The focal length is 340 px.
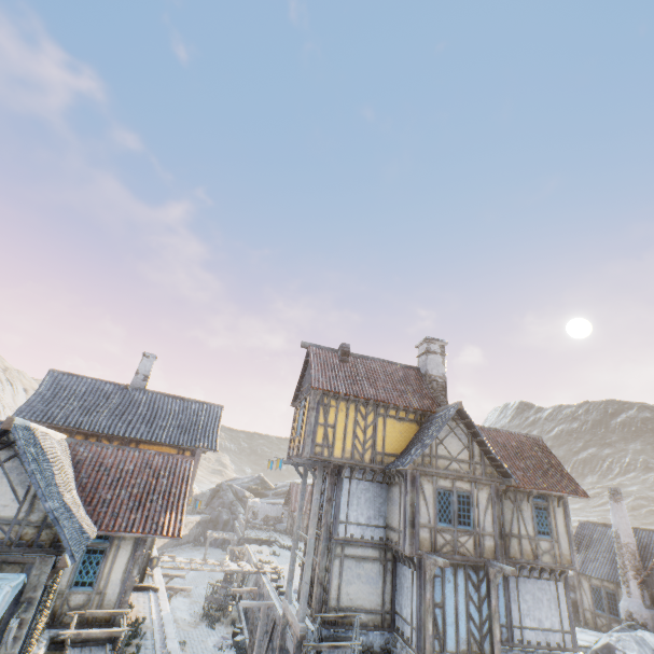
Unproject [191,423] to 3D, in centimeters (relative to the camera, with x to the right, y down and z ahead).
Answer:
(-844, 618, 2153)

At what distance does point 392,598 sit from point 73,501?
1294 cm

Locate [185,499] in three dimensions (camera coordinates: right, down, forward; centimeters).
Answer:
(-623, 773, 1533)

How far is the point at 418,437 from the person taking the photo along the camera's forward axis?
53.0 ft

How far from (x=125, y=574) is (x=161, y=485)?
3.25m

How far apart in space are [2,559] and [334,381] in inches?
479

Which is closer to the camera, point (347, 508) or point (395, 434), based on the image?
point (347, 508)

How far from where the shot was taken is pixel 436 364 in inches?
802

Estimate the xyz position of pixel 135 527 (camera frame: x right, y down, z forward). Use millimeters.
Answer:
(-7431, 7864, 13451)

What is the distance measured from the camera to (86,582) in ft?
41.3

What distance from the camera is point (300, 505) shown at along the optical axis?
17517mm

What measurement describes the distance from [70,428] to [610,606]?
32614 mm

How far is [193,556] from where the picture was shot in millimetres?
40929

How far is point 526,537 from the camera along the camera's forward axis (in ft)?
50.9

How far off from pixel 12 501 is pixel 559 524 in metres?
20.8

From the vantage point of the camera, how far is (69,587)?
40.4 ft

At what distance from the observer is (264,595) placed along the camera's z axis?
21.7 m

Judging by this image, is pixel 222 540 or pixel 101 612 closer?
pixel 101 612

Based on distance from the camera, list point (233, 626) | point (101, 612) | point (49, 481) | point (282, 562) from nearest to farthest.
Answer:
point (49, 481) → point (101, 612) → point (233, 626) → point (282, 562)

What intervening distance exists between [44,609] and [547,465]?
21.0m

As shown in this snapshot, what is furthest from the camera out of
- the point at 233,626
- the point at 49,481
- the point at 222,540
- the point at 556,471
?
the point at 222,540

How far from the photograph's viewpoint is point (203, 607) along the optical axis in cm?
2483

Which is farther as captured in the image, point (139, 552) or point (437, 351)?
point (437, 351)
